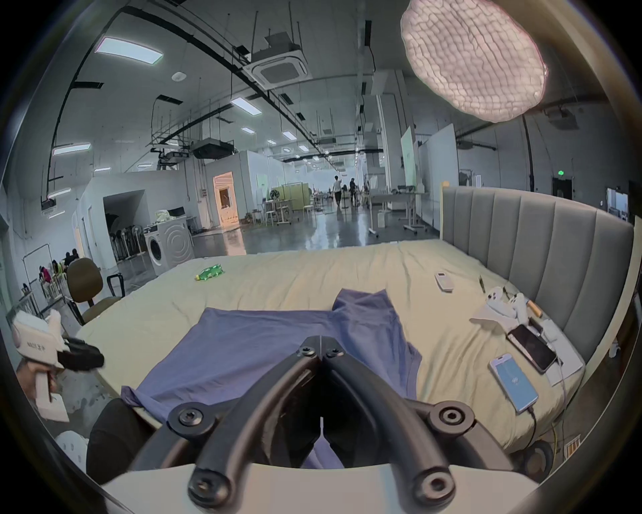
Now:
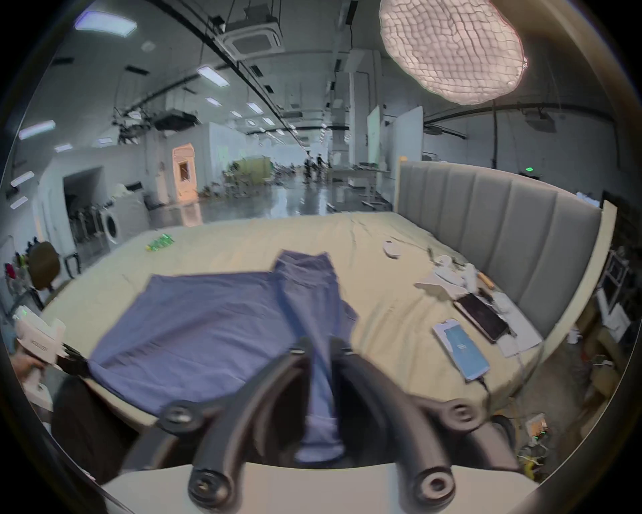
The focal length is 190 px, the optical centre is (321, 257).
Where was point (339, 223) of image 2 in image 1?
[389, 254]
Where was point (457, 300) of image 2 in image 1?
[510, 333]
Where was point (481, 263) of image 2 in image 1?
[530, 291]
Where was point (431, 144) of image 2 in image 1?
[464, 159]
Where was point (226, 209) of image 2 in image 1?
[268, 236]
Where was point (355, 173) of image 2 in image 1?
[394, 196]
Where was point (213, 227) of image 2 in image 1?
[262, 258]
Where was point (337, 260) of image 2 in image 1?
[394, 297]
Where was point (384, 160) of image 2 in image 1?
[421, 182]
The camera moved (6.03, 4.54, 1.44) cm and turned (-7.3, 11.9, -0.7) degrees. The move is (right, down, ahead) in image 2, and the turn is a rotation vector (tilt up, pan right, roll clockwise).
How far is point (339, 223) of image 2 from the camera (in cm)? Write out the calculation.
Same point in image 1: (389, 254)
Lens distortion: small
Without the rotation = (389, 254) rotated by (7.3, -11.9, 0.7) degrees = (348, 231)
Disparity in x = 348 − 339 = 9 px, too small to triangulate
Depth by eye ≈ 98.3 cm
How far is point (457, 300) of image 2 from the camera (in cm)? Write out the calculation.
Same point in image 1: (510, 333)
Lens distortion: too large to triangulate
Depth by eye ≈ 40.3 cm
